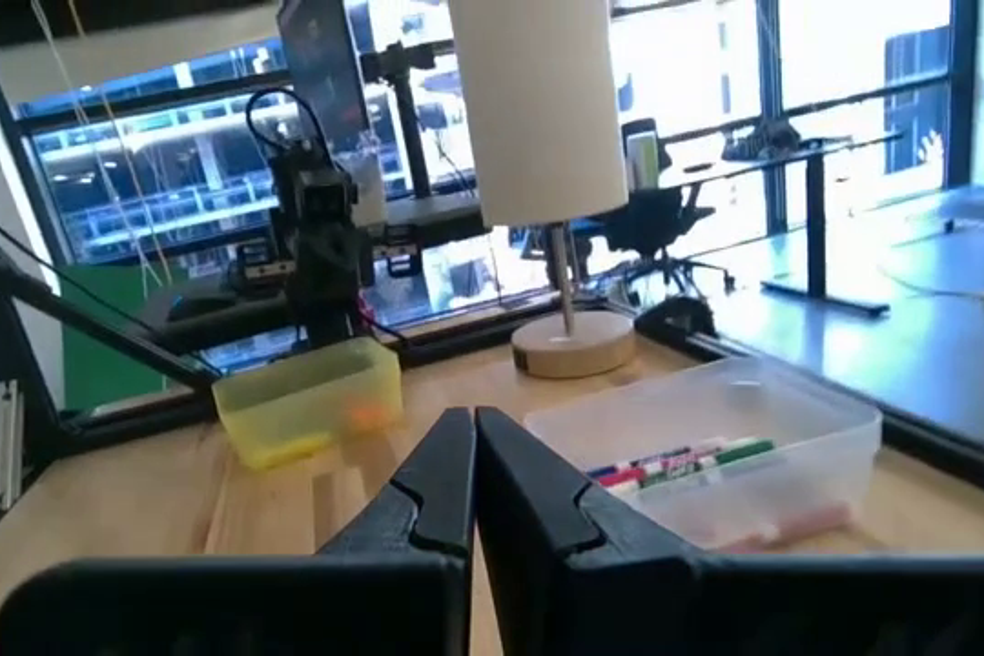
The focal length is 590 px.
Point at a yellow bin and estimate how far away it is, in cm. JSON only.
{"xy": [323, 398], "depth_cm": 57.9}
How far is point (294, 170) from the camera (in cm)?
62.2
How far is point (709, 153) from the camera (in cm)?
343.9
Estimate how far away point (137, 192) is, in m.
3.512
